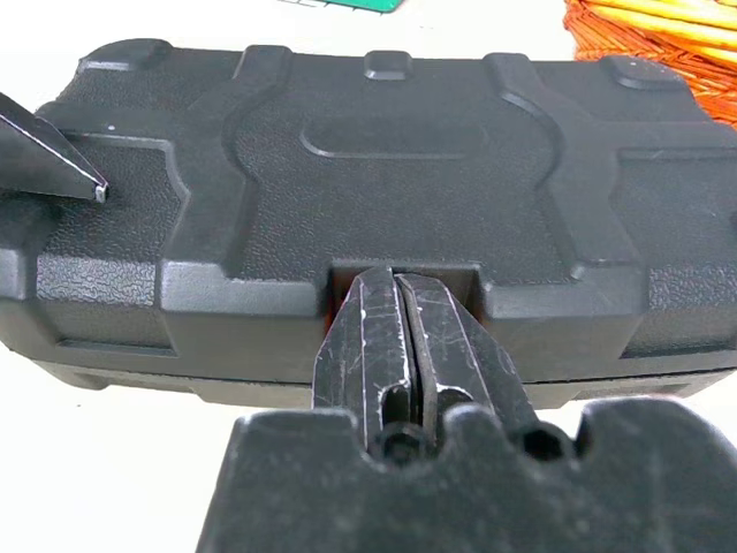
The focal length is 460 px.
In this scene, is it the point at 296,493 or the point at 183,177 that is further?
the point at 183,177

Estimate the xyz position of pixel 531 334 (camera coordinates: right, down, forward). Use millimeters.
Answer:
(40, 15, 111)

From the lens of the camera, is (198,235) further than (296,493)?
Yes

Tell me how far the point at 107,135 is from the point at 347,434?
13.0 centimetres

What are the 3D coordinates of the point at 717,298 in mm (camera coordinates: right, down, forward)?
(89, 6, 114)

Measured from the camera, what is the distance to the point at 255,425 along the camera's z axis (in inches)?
2.13

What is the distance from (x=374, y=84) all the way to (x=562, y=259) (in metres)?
0.098

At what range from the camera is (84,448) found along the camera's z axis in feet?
0.450

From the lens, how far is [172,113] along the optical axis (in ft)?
0.488

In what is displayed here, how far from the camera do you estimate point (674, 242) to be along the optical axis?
0.119 metres

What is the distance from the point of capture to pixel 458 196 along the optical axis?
126 mm

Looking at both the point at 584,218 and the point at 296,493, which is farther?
the point at 584,218

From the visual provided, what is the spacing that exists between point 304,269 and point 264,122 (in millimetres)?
65

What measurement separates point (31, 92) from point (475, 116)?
0.248 metres

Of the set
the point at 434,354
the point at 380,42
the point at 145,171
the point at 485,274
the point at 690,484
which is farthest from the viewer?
the point at 380,42

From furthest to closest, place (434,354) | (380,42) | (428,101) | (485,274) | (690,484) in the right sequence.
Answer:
(380,42) > (428,101) > (485,274) > (434,354) > (690,484)

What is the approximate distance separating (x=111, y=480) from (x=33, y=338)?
0.047 metres

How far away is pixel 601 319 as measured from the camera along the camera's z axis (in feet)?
0.360

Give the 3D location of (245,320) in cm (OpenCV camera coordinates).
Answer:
(-2.8, 1.1, 10.8)

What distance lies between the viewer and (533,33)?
315mm

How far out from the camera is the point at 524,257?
112mm

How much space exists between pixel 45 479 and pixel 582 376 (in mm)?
157

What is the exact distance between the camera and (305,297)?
10.6 cm
